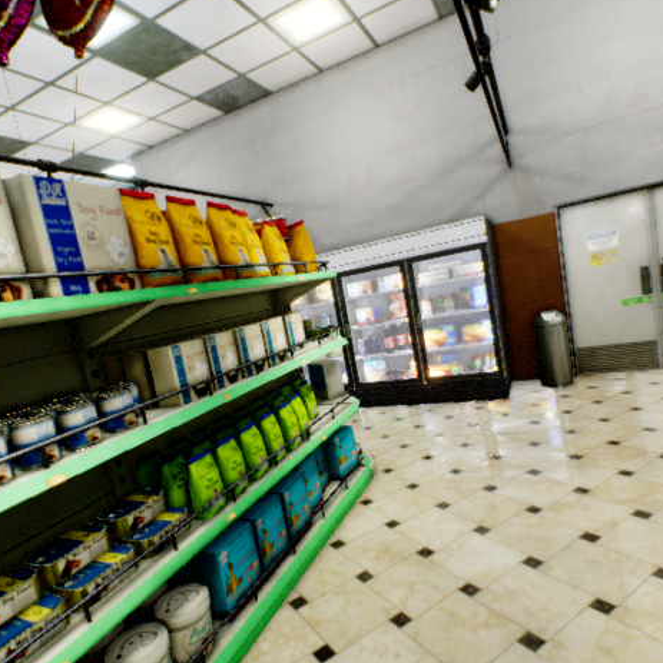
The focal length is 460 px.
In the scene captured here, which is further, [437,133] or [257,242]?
[437,133]

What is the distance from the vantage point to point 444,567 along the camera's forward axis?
9.03 feet

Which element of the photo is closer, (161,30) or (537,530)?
(537,530)

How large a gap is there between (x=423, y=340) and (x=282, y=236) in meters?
2.78

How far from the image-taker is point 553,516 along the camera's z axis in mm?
3131

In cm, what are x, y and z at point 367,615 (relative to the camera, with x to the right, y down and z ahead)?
(19, 156, 244)

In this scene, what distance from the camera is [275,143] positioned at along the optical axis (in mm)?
7631

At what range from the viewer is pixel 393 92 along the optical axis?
681 cm

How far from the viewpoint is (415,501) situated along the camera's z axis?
3631 mm

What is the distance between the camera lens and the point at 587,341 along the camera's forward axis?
6.39m

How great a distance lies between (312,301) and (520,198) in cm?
318

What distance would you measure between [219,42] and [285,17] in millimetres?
864

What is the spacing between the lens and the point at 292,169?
758cm

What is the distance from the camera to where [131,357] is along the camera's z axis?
2294mm

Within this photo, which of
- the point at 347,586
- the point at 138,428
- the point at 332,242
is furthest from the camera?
the point at 332,242

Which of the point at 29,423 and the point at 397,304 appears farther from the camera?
the point at 397,304

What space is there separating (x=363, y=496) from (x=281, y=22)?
548 cm

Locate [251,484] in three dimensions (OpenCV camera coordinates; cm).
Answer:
(-47, 90, 262)

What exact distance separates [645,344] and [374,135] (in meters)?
4.66

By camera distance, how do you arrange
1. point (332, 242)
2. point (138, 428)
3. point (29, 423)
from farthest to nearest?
point (332, 242) → point (138, 428) → point (29, 423)

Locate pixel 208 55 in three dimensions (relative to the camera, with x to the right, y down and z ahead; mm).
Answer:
(-1597, -3530, 6004)

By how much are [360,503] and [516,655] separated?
5.93 feet

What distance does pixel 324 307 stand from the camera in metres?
7.46
